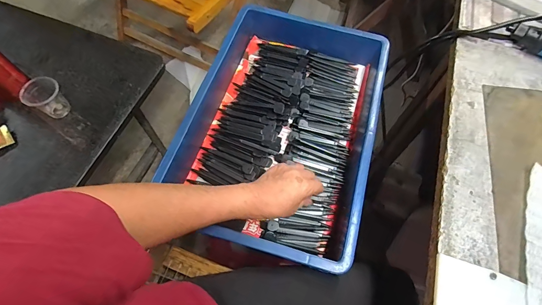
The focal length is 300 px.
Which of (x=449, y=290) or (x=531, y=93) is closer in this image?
(x=449, y=290)

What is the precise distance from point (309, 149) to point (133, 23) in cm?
106.0

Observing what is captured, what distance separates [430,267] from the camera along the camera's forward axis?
300 millimetres

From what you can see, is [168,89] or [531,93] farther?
[168,89]

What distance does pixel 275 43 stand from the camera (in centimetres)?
63.0

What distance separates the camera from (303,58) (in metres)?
0.604

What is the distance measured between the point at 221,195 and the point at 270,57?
35.7 cm

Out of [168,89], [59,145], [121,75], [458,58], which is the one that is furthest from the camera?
[168,89]

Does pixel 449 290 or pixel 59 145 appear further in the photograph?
pixel 59 145

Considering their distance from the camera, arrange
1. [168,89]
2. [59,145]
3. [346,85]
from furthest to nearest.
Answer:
[168,89] > [346,85] > [59,145]

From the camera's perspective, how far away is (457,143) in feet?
1.152

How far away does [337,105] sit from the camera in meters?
0.560

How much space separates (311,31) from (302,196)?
0.371 m

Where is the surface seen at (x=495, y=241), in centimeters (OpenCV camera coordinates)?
(23.5, 9.3, 30.4)

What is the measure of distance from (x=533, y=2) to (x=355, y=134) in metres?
0.318

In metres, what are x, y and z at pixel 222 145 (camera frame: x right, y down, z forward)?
(-0.083, -0.011, 0.519)

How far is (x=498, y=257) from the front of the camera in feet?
0.979

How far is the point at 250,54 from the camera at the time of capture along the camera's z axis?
61.4 cm

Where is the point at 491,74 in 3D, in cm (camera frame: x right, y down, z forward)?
(30.5, -10.8, 40.2)

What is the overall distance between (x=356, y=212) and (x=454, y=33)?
302 millimetres

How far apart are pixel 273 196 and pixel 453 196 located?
0.691 feet

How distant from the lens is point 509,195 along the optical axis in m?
0.324

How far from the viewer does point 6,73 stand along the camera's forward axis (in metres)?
0.478
